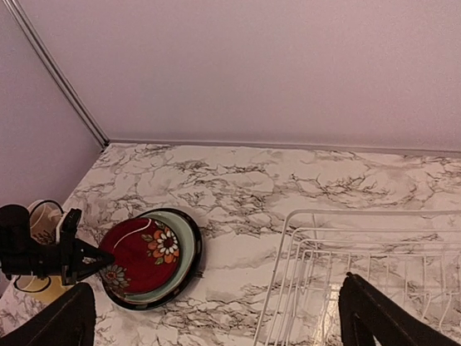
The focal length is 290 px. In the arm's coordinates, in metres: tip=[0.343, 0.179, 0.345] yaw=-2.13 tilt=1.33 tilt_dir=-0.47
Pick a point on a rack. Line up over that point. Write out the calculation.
Rack: pixel (421, 257)
Spot straight below the gripper: below the picture
Gap right in the picture: about 0.220 m
Gap up in the picture: about 0.115 m
Picture right, in the arm's axes = (cos(yaw), sin(yaw)) = (cos(-2.13), sin(-2.13)) = (-0.531, -0.848)
Picture up, in the arm's axes = (-sin(yaw), cos(yaw)) = (0.848, -0.531)
Move = gap right * picture right + gap up * picture up = 0.220 * (-0.531, -0.848) + 0.115 * (0.848, -0.531) = (-0.019, -0.248) m
Goal = tip + move = (0.343, 0.179) + (-0.019, -0.248) = (0.324, -0.069) m
Length of the move = sqrt((-0.019)^2 + (-0.248)^2) = 0.249 m
Lined up before the move (within 0.02 m)? 0.249 >= 0.02, so no
